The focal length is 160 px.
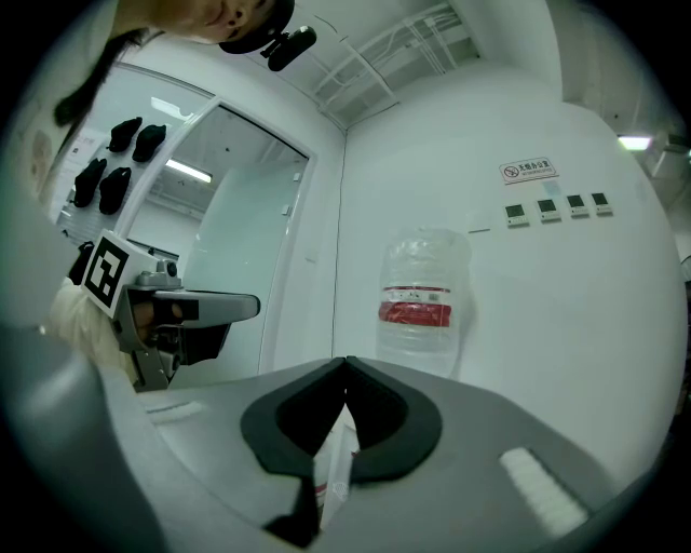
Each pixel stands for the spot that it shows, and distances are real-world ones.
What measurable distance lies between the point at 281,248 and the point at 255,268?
0.223 meters

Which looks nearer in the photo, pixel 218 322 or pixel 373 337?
pixel 218 322

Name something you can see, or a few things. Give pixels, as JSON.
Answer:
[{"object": "small wall sign", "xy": [531, 171]}]

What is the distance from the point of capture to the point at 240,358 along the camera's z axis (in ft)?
2.943

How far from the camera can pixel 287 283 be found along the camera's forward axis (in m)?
1.031

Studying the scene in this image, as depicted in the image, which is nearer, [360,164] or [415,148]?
[415,148]

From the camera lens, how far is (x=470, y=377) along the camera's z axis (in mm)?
424

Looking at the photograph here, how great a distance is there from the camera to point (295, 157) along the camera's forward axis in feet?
4.261

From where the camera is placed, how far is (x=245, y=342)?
0.921 metres

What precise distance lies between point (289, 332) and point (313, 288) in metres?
0.337

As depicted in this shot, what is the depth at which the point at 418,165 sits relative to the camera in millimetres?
810

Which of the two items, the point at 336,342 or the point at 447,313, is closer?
the point at 447,313

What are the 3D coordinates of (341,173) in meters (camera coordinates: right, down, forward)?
(-0.035, -0.931, 1.341)

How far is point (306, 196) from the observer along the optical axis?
1180 millimetres

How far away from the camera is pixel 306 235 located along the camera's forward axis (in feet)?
3.780

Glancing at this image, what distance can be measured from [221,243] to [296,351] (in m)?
0.983

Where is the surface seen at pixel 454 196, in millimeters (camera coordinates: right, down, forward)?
(503, -369, 630)

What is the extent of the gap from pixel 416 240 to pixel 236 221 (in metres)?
1.298
